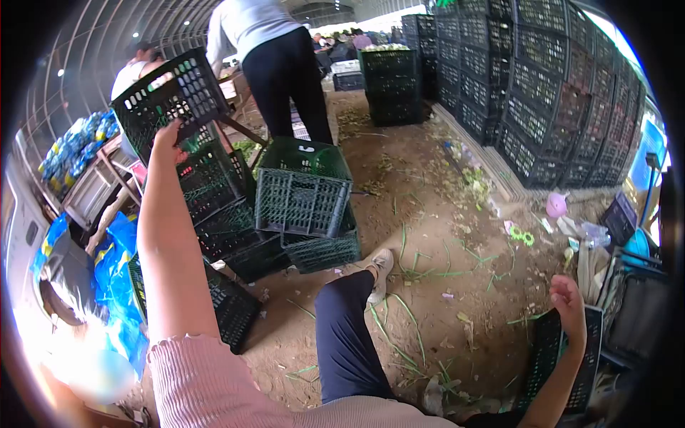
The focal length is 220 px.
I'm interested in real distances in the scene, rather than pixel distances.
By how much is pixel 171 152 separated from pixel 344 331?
487 mm

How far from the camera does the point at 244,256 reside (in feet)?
2.93

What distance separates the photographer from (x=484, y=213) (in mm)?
1035

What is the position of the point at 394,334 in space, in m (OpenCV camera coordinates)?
(0.212, 0.433, 0.748)

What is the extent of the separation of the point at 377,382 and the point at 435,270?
0.60 meters

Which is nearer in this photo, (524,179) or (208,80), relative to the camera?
(208,80)

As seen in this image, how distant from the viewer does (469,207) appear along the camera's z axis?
108.9cm

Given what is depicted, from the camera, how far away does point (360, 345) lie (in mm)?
437

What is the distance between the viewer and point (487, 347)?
0.62m

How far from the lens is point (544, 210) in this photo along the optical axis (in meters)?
0.95

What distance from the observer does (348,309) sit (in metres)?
0.45

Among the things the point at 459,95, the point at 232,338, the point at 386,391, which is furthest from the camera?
the point at 459,95

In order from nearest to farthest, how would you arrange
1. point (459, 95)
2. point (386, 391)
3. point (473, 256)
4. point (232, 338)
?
point (386, 391), point (232, 338), point (473, 256), point (459, 95)

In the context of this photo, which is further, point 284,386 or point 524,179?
point 524,179

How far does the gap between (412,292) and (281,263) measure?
23.77 inches

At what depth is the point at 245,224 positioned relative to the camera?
0.77 m

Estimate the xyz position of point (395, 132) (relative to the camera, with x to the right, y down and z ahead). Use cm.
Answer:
(49.6, -77.8, 178.3)

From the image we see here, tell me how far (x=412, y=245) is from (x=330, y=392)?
75.3cm

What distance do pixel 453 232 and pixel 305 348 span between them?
0.86 m

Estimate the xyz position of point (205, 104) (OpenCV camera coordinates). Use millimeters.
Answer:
(-358, -314, 449)

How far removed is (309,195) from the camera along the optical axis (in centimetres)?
68.3

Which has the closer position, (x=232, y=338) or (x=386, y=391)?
(x=386, y=391)

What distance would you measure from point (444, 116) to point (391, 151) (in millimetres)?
673
